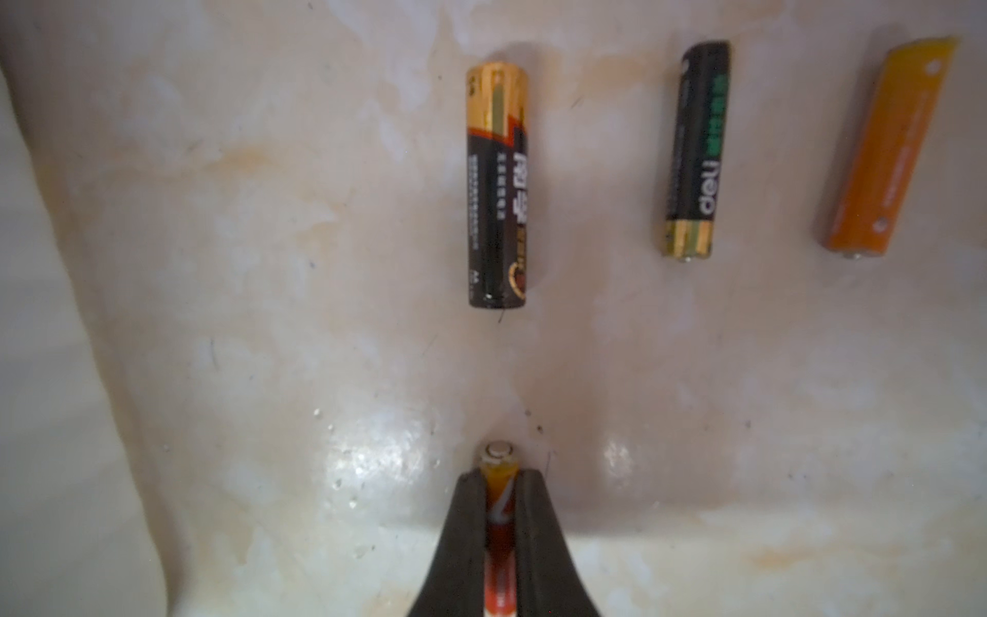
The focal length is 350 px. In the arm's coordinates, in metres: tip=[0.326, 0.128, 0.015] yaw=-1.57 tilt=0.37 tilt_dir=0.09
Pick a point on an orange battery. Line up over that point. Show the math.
Orange battery: at (498, 504)
Spot straight below the gripper: (498, 501)
Offset right in the picture ≈ 0.000 m
Offset up in the picture ≈ 0.004 m
Picture right, in the arm's axes = (cos(yaw), sin(yaw)) = (cos(-1.57), sin(-1.57)) = (0.001, -1.000)
Picture up, in the arm's axes = (-sin(yaw), cos(yaw)) = (1.000, 0.001)
Move = offset right × picture right + offset up × picture up = 0.000 × (0.001, -1.000) + 0.004 × (1.000, 0.001) = (0.004, 0.000) m
New position = tip + move = (0.326, 0.128) + (0.004, 0.000) = (0.330, 0.128) m
Distance to move = √(0.004² + 0.000²) = 0.004 m
Lined up to begin with (within 0.02 m)? 0.004 < 0.02, so yes
